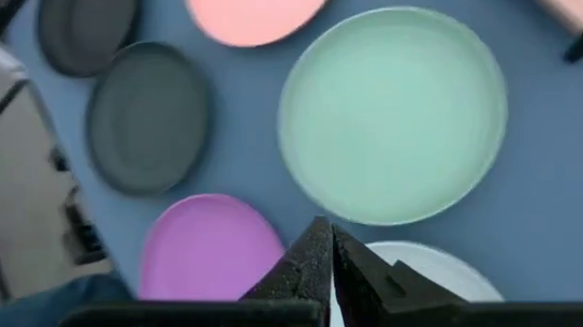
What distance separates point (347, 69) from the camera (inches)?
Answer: I'd say 13.9 in.
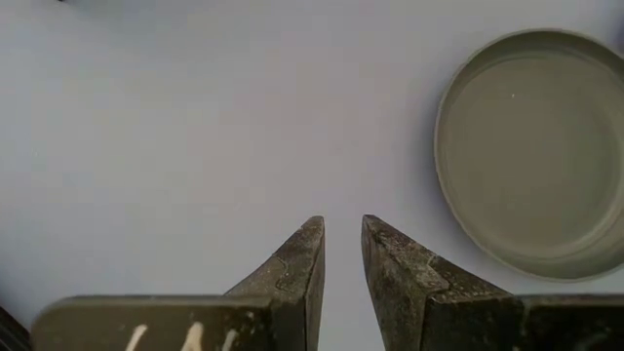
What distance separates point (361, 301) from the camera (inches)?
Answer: I'd say 9.5 in.
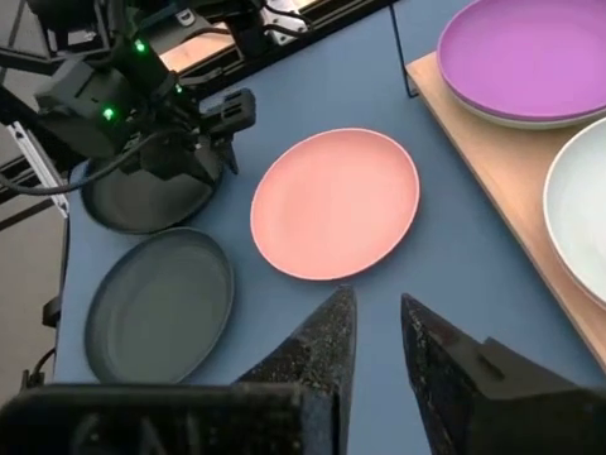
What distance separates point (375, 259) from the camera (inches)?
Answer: I'd say 15.9 in.
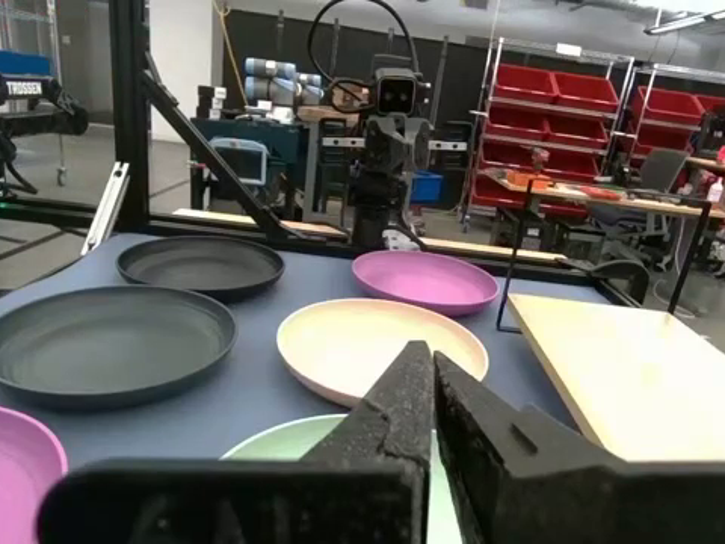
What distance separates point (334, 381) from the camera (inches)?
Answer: I'd say 16.3 in.
